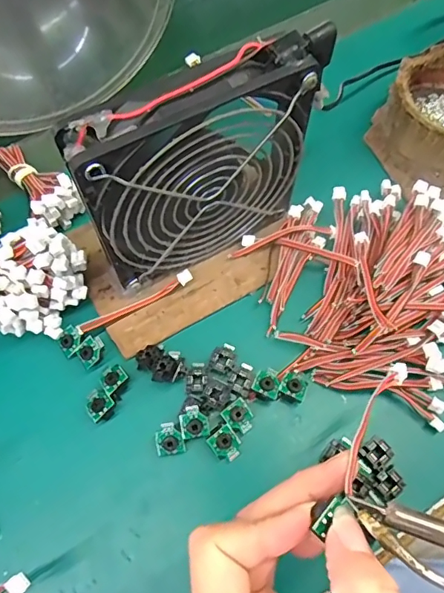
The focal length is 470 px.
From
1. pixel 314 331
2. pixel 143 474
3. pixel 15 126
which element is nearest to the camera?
pixel 143 474

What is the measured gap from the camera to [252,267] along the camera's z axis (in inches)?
11.92

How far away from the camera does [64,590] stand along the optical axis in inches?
9.16

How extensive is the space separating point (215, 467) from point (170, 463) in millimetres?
24

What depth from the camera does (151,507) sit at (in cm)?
25.0

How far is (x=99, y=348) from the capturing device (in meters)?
0.268

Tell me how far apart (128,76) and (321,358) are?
246 millimetres

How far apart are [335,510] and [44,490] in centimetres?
15.9

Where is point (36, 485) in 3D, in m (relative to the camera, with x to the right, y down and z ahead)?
(-0.097, 0.099, 0.249)

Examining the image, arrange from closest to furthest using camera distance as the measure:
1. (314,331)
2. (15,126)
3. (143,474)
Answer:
(143,474) → (314,331) → (15,126)

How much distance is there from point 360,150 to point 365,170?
1.6 centimetres

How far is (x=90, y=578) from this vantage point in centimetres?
23.6

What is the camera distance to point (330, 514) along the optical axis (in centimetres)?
16.5

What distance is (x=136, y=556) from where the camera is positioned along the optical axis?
0.791 ft

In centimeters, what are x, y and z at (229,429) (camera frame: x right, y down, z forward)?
(0.4, 7.2, 25.6)

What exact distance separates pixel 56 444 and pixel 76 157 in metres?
0.154

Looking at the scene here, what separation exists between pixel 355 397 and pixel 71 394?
6.37 inches

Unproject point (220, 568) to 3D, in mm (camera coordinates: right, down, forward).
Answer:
(0, 87, 152)

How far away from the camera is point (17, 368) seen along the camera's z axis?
0.904 ft

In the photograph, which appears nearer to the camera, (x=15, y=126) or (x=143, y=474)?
(x=143, y=474)

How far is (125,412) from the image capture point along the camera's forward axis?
265mm

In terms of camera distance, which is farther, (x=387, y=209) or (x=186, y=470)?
(x=387, y=209)

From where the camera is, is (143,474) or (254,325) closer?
(143,474)
